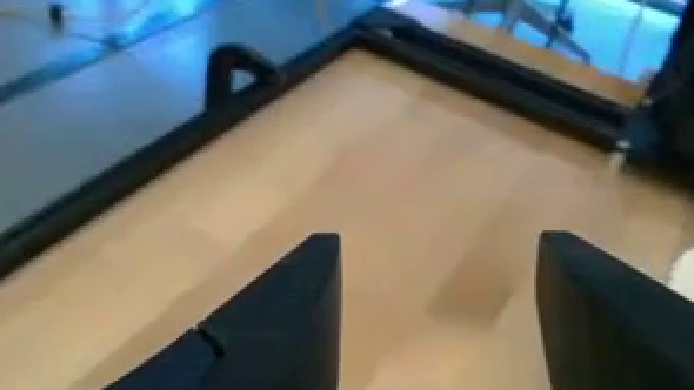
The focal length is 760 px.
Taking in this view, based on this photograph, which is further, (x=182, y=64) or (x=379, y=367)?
(x=182, y=64)

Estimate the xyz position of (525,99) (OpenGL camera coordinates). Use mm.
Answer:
(186, 100, -790)

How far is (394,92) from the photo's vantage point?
795mm

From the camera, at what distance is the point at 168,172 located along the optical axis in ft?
2.091

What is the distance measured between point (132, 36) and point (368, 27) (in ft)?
6.294

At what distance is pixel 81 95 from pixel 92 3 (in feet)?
2.060

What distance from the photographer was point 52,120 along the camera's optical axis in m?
2.149

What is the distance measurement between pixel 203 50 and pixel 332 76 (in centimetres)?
188.0

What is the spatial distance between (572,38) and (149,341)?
2565mm

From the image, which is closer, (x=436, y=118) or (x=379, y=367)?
(x=379, y=367)

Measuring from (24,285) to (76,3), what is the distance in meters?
2.441

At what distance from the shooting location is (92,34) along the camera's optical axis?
8.413ft

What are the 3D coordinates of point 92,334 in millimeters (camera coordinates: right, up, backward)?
(-164, -89, -498)

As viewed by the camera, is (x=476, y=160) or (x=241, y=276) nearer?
(x=241, y=276)

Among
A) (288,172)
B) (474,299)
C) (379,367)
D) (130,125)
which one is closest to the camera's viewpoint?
(379,367)

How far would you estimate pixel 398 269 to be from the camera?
0.590m

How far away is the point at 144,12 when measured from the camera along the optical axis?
272.6cm

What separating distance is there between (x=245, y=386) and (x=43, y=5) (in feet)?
9.482

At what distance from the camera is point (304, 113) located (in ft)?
2.418

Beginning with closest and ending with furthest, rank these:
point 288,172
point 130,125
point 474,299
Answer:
point 474,299
point 288,172
point 130,125

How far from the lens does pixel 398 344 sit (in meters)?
0.531

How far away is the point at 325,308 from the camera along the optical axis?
0.086m

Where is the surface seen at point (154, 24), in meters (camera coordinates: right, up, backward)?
(-0.688, 0.609, -2.675)
